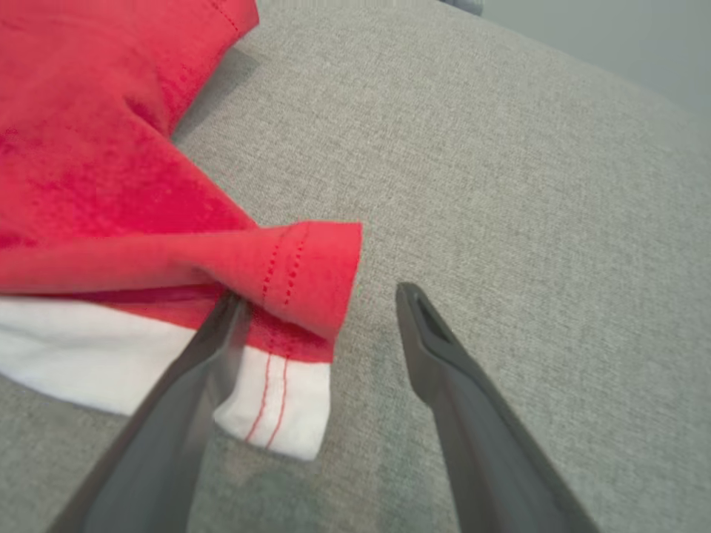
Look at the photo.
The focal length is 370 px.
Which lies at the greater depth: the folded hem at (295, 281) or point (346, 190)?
Point (346, 190) is the more distant one.
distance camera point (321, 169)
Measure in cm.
Depth: 15.1 cm.
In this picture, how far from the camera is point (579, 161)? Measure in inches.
That's 7.7 in.
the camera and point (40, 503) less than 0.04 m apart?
no
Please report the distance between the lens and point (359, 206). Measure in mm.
The camera is 148 mm from point (359, 206).
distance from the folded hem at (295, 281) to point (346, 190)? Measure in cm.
7.6 cm
